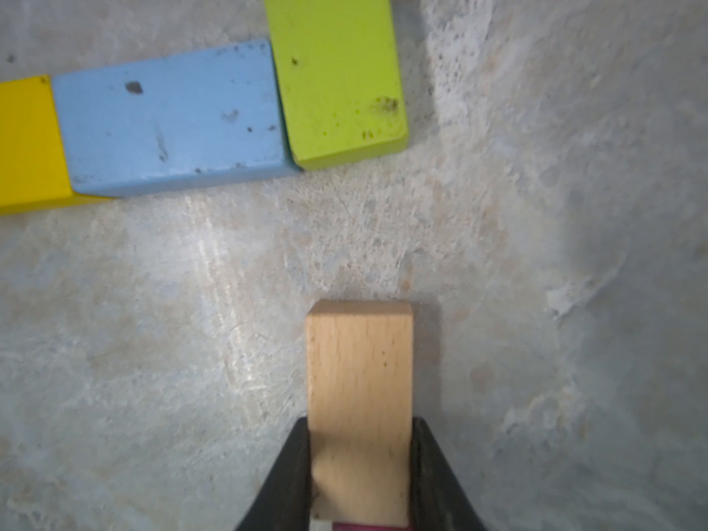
<question>Does the end effector have to travel left to line up with the striped blue block? True or false?</question>
<answer>True.</answer>
<question>To line the tool tip up with the striped blue block, do you move up or down in the image?</question>
<answer>Up.</answer>
<question>The striped blue block: how far in front of the fingers, along the direction the hand points (cm)?</question>
<answer>2.3 cm.</answer>
